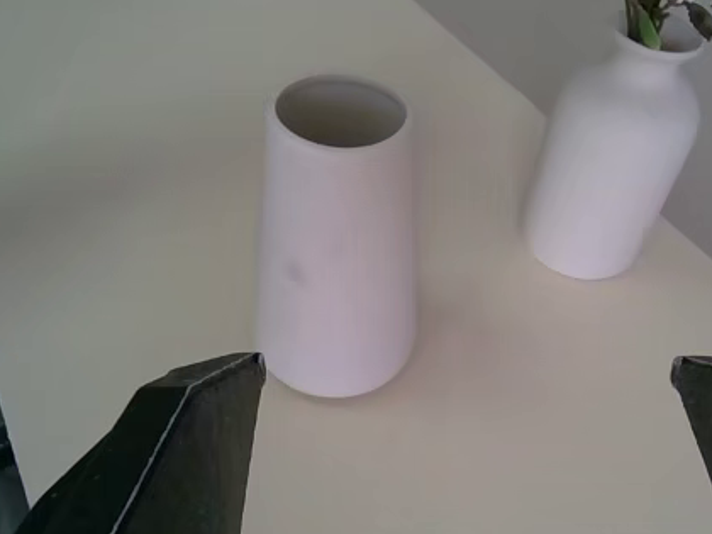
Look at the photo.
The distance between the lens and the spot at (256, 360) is 10.8 centimetres.
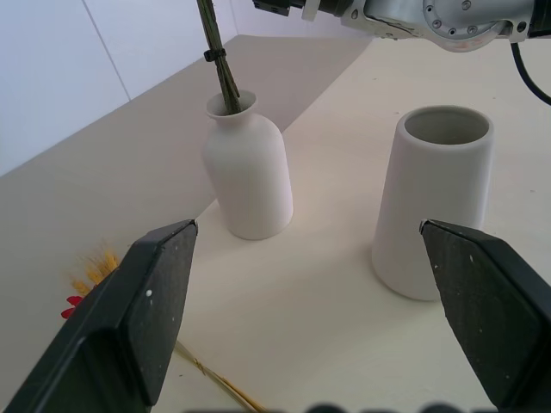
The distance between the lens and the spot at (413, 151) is 20.8 centimetres.
